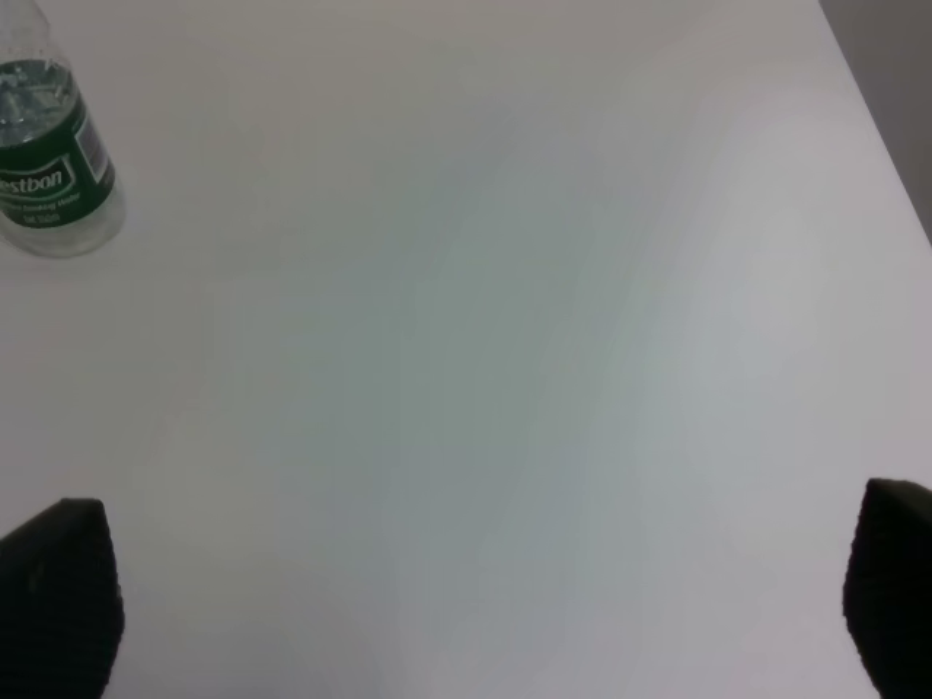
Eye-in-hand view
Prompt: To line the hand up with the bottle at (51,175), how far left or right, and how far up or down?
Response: Left 166mm and up 6mm.

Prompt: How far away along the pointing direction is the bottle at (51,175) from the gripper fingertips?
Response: 251mm.

